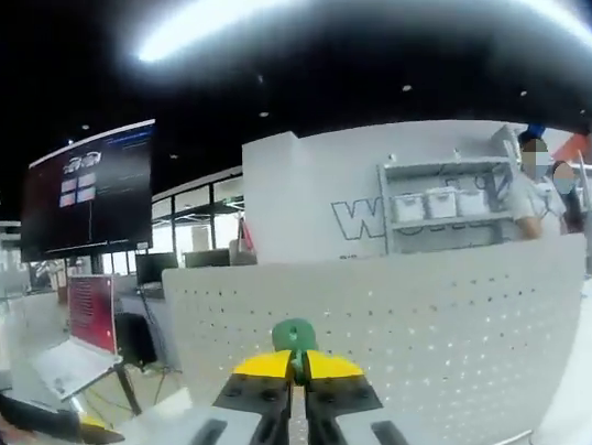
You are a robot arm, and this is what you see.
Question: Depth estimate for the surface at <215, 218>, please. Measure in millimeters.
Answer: 4001mm, roughly.

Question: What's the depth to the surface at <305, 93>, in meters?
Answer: Its depth is about 2.235m.

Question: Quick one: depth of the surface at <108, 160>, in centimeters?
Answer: About 47.1cm.

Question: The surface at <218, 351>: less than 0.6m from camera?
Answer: Yes

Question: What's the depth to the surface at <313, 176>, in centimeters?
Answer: Looks like 293.5cm.

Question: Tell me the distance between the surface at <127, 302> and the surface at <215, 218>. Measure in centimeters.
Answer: The distance is about 218.5cm.

